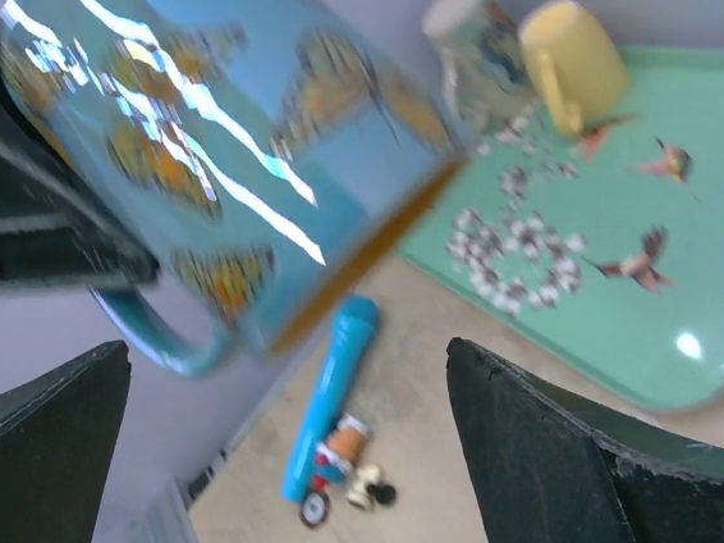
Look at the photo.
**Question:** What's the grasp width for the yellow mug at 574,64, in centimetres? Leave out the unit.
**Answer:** 8.2

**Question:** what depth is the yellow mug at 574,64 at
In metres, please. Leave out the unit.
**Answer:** 0.528

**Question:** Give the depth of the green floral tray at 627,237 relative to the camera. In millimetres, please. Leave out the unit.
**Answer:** 478

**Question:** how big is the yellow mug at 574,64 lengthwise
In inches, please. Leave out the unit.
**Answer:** 4.8

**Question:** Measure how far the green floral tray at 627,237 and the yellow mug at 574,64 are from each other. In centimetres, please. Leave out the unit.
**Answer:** 17.8

